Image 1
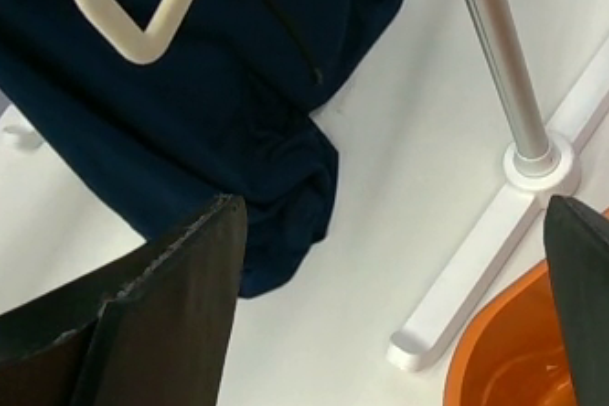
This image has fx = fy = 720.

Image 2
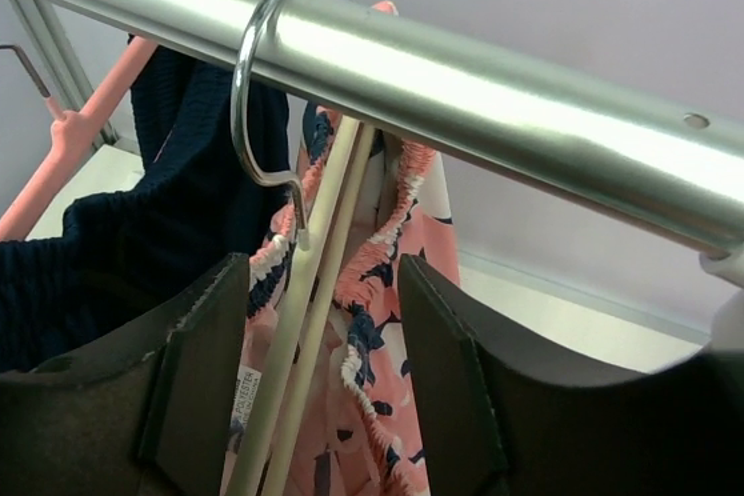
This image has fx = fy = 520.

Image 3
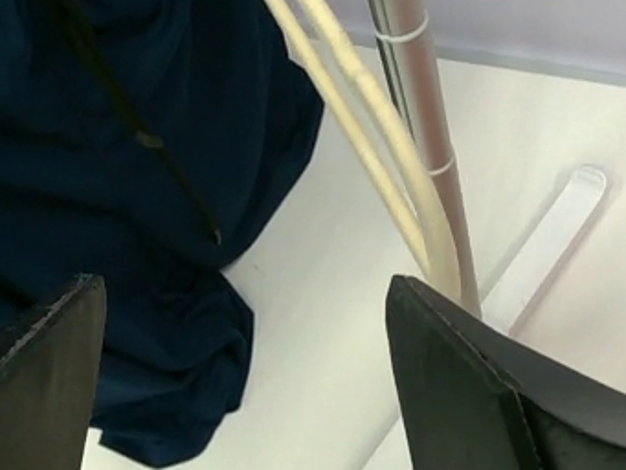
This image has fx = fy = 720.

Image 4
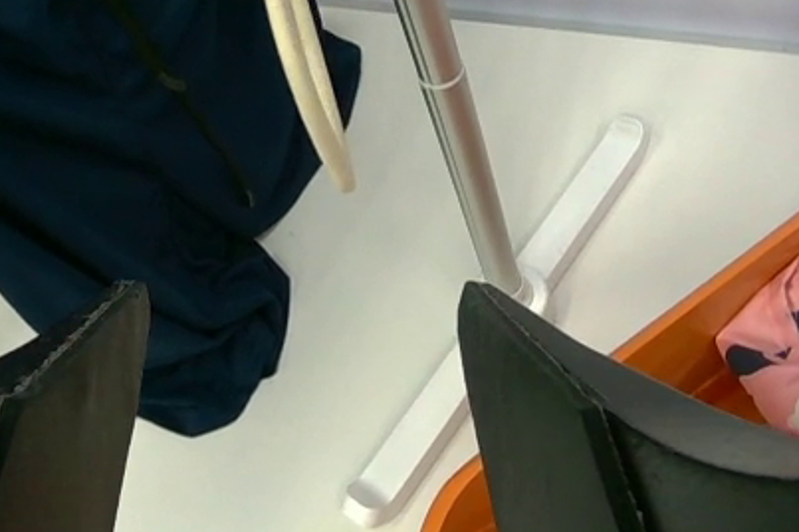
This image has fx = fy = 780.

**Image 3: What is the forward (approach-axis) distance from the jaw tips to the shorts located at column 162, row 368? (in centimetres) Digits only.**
16.0

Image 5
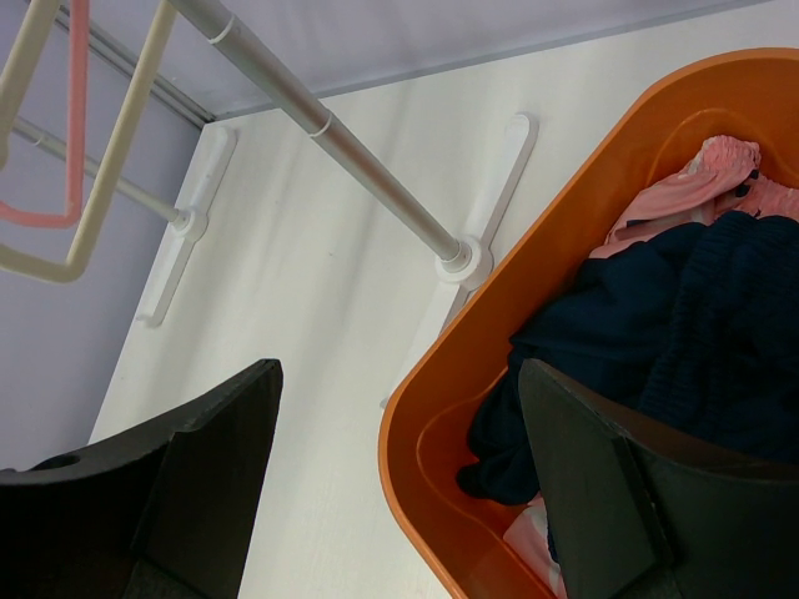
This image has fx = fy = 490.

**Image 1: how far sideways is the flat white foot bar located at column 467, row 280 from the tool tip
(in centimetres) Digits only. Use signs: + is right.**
5.1

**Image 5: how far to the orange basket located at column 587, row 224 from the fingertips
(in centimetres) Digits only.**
27.1

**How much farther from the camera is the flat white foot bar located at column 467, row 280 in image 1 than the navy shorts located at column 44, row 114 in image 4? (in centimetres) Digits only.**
9.6

